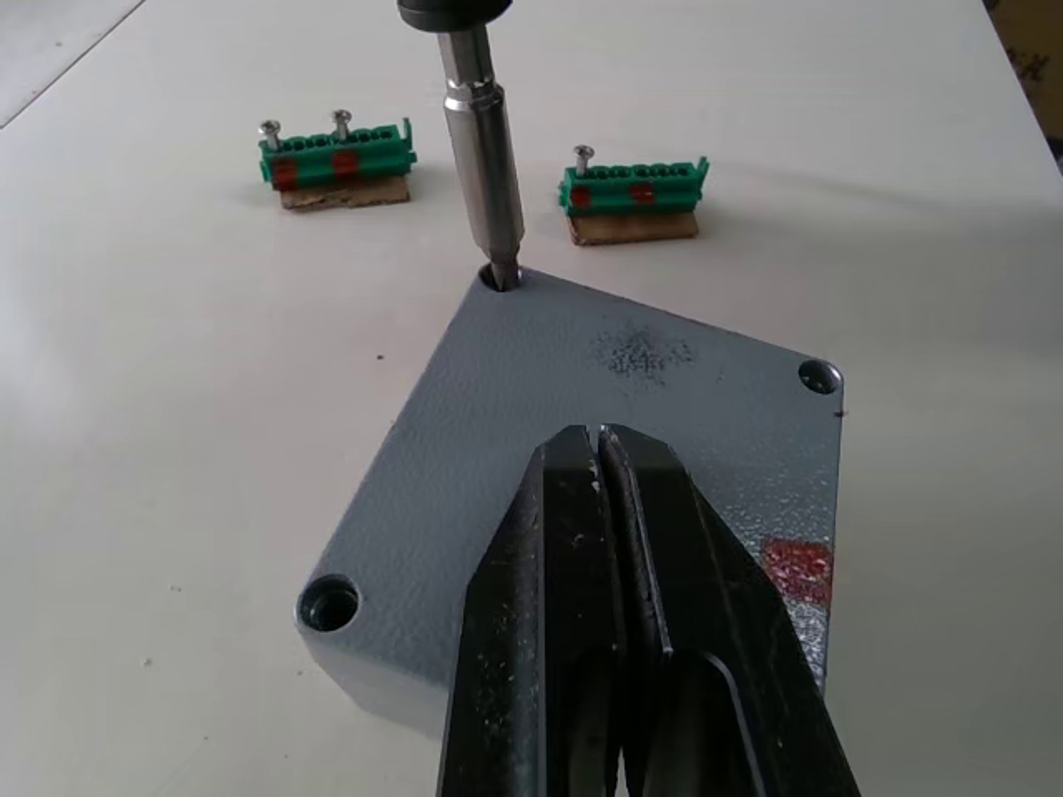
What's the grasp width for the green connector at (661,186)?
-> 0.6 in
